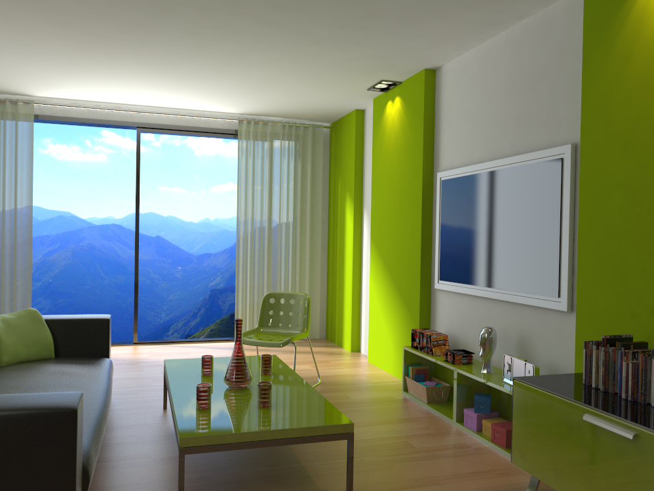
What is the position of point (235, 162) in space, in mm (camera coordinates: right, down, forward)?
(-2012, -1831, 12800)

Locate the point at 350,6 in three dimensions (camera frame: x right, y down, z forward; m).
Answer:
(0.14, -1.45, 3.54)

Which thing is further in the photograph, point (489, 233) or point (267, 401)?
point (489, 233)

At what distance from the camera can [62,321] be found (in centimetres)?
411

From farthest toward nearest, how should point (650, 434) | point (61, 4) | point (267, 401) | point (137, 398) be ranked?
point (137, 398) → point (61, 4) → point (267, 401) → point (650, 434)

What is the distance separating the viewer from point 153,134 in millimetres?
12437

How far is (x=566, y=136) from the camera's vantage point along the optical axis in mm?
3310

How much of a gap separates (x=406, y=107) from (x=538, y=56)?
164cm

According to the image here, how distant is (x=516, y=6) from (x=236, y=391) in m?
2.81

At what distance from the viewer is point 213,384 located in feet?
11.3

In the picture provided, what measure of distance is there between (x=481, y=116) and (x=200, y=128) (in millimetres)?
3595

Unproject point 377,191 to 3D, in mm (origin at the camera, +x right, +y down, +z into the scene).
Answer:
(490, -525, 5682)

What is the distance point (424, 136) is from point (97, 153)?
9.19 metres

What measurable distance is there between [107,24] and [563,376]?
3547 millimetres

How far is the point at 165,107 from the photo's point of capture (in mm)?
6369

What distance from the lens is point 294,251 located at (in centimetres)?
692

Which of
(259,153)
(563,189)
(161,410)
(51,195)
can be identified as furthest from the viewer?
(51,195)

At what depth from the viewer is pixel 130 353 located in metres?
6.05

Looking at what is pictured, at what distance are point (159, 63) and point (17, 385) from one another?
2.77 metres

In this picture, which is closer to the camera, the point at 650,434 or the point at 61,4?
the point at 650,434

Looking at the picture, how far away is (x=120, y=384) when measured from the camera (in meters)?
4.76

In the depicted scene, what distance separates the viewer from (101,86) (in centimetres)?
553

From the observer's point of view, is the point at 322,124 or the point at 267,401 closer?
the point at 267,401
